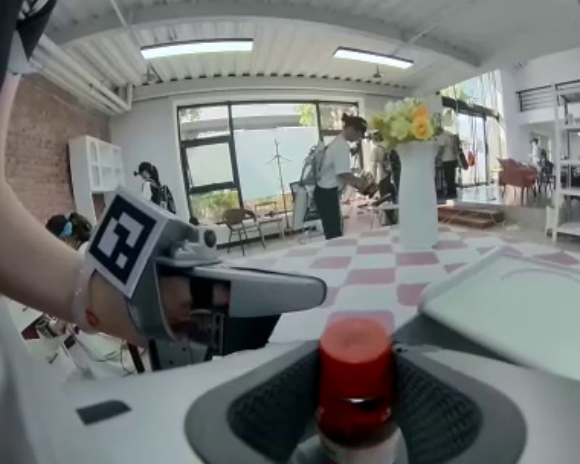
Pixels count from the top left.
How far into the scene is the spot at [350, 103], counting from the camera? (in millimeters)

4344mm

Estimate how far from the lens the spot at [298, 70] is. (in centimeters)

366.6cm

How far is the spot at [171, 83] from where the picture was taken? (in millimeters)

3568mm

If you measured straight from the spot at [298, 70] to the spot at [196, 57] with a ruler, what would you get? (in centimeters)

174.2cm

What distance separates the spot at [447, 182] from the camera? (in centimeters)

398.0cm

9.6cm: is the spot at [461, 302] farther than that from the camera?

yes

